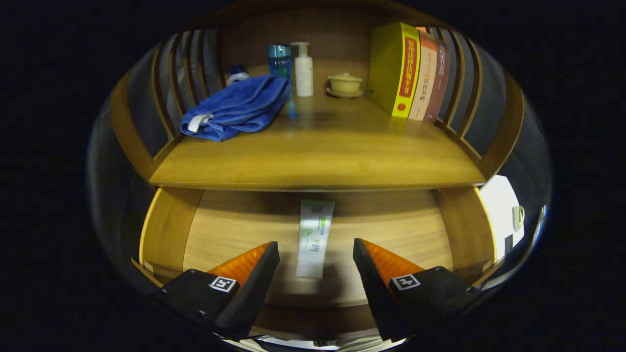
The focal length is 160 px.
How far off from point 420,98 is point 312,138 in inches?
10.18

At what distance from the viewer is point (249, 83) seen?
22.3 cm

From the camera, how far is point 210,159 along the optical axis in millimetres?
181

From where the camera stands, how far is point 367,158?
17.2 centimetres

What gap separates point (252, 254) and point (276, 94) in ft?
0.850

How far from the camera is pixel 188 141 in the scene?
22.7cm

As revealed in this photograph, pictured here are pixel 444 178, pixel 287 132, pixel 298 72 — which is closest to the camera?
pixel 444 178

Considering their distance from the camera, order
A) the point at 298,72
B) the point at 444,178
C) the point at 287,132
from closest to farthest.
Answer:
the point at 444,178
the point at 287,132
the point at 298,72

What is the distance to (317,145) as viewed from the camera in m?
0.192

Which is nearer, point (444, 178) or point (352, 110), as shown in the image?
point (444, 178)

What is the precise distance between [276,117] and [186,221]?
0.310 metres

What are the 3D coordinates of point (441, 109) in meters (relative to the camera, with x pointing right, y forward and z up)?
(0.303, 0.243, 0.183)

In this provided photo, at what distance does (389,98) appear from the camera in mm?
270

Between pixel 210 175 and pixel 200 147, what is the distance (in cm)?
9.1

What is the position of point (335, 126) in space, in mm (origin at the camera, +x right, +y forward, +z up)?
(34, 230, 88)

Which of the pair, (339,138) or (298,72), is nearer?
(339,138)

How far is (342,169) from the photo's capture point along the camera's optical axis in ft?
0.527

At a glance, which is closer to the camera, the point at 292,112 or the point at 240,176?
the point at 240,176

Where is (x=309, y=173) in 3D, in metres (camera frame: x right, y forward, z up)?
(-0.003, 0.158, 0.003)

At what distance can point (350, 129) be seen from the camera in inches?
8.77

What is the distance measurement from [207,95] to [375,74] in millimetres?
433

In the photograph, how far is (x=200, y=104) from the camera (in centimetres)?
23.1

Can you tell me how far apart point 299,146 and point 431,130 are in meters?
0.267
